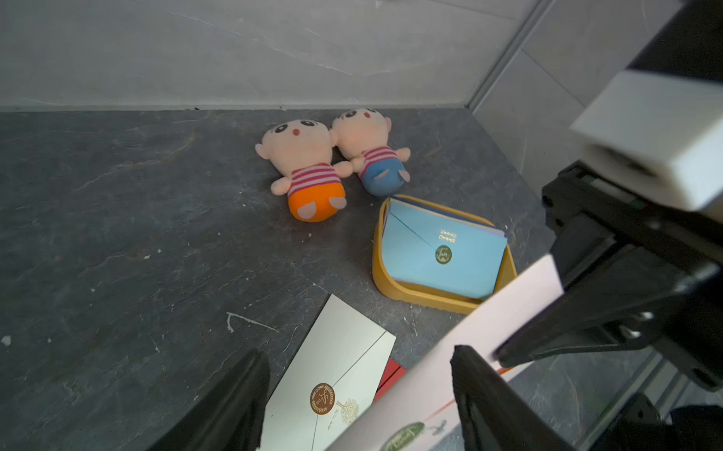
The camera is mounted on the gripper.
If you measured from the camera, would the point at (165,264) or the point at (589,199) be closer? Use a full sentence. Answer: Of the point at (165,264) and the point at (589,199), the one in front from the camera's view is the point at (589,199).
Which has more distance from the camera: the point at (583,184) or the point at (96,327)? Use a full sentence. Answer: In this photo, of the point at (96,327) and the point at (583,184), the more distant one is the point at (96,327).
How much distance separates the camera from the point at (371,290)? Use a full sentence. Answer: Seen from the camera, the point at (371,290) lies at a depth of 41.5 cm.
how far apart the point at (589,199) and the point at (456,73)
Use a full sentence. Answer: The direct distance between the point at (589,199) and the point at (456,73) works out to 74.9 cm.
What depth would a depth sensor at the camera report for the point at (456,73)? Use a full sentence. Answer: From where the picture was taken, the point at (456,73) is about 74.0 cm away.
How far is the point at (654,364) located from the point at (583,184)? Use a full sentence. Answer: The 3D distance between the point at (654,364) and the point at (583,184) comes to 65.9 cm.
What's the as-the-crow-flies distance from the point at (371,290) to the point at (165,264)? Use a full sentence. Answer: Taking depth into account, the point at (371,290) and the point at (165,264) are 28.7 cm apart.
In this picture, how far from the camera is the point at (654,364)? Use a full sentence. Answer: The distance from the camera to the point at (654,364) is 52.1 cm.
